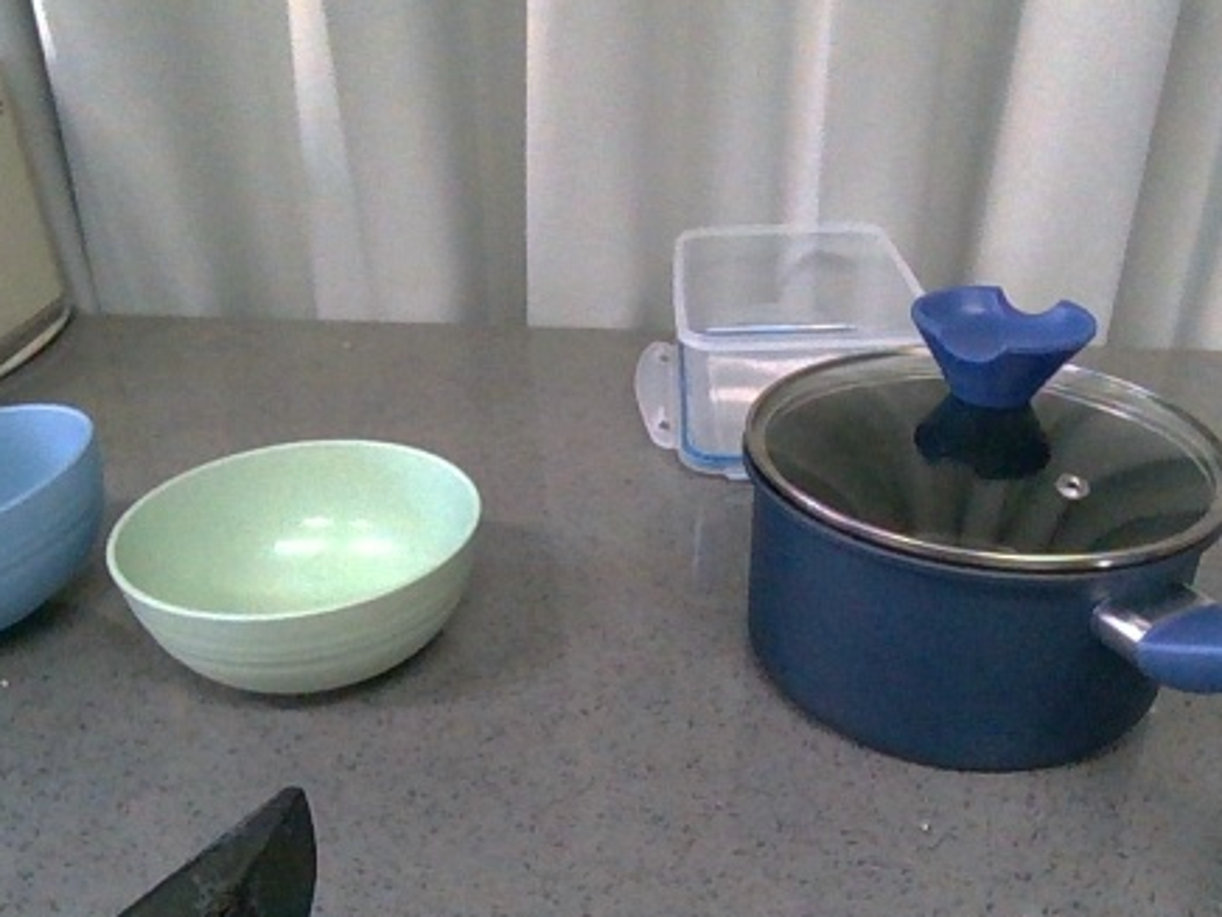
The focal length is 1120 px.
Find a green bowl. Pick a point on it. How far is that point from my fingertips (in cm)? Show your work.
Where the fingertips would meet: pixel (750, 819), depth ≈ 10.0 cm
Green bowl: pixel (290, 567), depth ≈ 47.1 cm
Forward = object depth − fingertip depth = 47.1 − 10.0 = 37.1 cm
Right of the fingertips ≈ -16.5 cm
Down from the fingertips ≈ -2.3 cm
Straight-line distance = √(forward² + right² + down²) = √(37.1² + (-16.5)² + (-2.3)²) = 40.7 cm
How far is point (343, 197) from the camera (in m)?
0.74
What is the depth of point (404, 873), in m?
0.34
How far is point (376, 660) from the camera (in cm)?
39.9
